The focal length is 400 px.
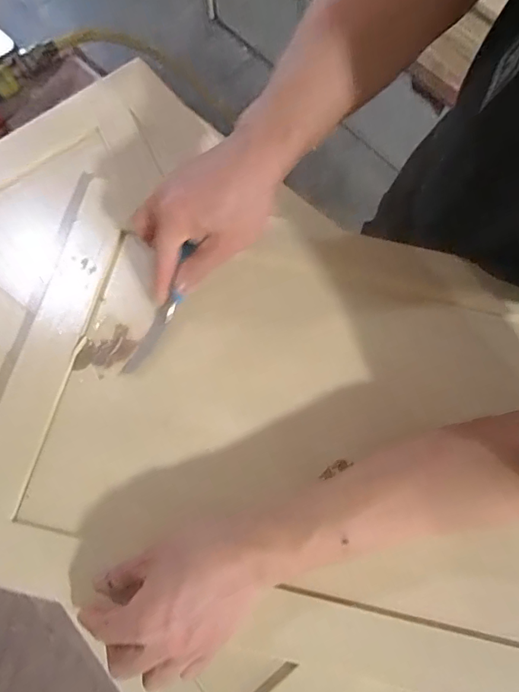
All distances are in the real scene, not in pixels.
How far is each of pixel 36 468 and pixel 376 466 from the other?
11.42 inches

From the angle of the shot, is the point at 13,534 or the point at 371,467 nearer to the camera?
the point at 371,467

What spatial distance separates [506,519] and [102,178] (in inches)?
19.21

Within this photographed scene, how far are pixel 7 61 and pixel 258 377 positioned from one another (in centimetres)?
55.9

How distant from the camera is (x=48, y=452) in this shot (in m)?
0.361

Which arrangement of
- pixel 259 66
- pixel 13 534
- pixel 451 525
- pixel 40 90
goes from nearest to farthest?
pixel 451 525, pixel 13 534, pixel 40 90, pixel 259 66

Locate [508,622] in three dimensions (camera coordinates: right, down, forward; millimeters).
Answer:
(200, 224, 271)

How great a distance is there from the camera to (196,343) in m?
0.391

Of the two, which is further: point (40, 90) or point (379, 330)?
point (40, 90)

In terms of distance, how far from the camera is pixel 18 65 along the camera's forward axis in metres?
0.634

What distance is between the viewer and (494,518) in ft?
0.836

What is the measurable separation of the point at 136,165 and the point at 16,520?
1.226 ft

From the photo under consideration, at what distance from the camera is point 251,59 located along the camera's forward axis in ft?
6.631

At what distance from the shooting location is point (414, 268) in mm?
396

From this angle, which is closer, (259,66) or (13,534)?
(13,534)

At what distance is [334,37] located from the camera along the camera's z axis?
0.964 ft

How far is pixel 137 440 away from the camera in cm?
36.2

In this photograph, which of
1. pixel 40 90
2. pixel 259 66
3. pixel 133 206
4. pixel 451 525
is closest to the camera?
pixel 451 525

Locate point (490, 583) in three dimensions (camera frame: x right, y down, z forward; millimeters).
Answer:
(192, 198, 286)

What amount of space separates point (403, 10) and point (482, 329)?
24.3 centimetres

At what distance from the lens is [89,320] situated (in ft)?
1.344

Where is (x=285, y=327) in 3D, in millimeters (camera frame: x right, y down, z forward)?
(28, -10, 394)

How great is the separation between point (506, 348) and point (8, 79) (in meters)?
0.697
